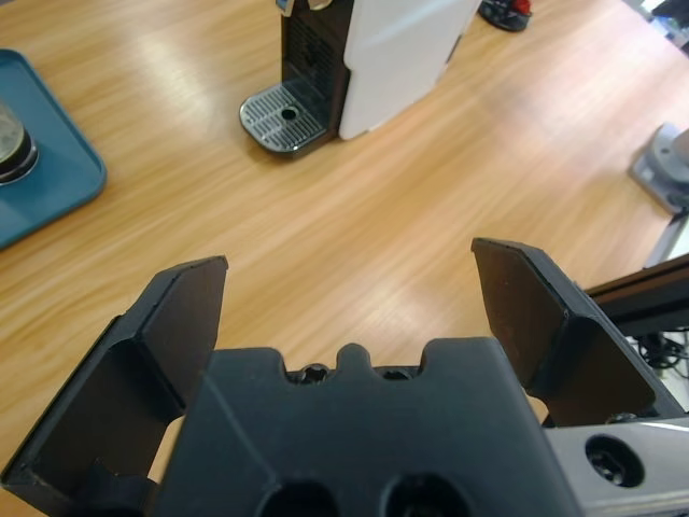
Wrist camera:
What is the depth value of the tray located at (47, 183)?
A. 306 mm B. 94 mm C. 170 mm

A

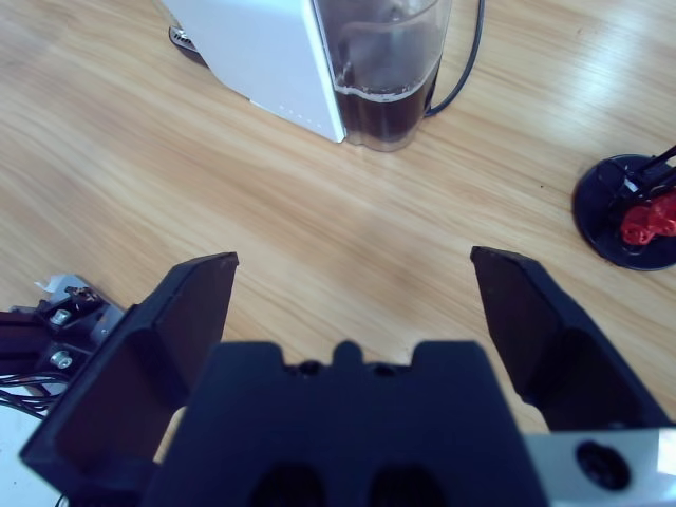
What is the depth value of the point at (58, 70)?
A. 813 mm B. 418 mm

B

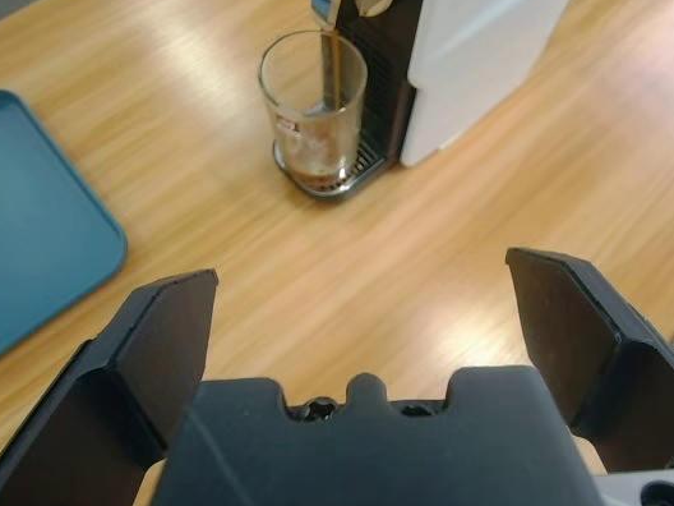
What is the depth value of the teal tray located at (10, 220)?
A. 196 mm B. 341 mm

B

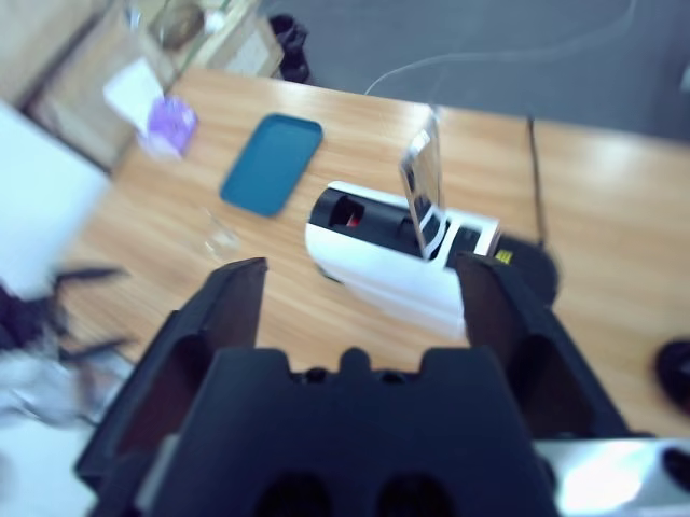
What is the depth value of the machine located at (389, 253)?
A. 318 mm B. 686 mm

A

